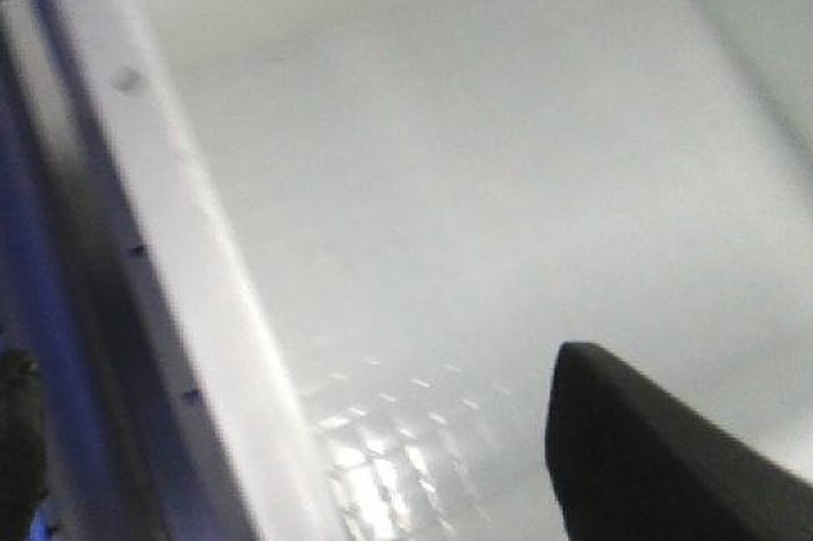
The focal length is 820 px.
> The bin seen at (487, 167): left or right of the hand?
right
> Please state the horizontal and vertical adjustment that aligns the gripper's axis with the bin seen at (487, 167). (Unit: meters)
right by 0.104 m and down by 0.074 m
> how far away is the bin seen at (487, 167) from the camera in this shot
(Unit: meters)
about 0.437 m
